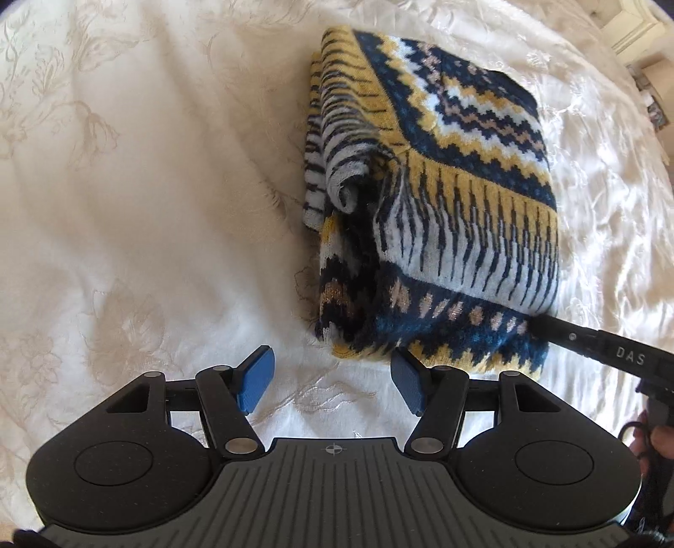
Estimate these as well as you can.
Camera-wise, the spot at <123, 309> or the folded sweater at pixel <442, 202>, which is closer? The spot at <123, 309>.
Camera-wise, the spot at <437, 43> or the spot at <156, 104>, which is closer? The spot at <156, 104>.
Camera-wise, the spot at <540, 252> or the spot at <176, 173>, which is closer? The spot at <176, 173>.
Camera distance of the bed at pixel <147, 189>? Approximately 5.7 inches.
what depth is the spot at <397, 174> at Approximately 6.0 inches.
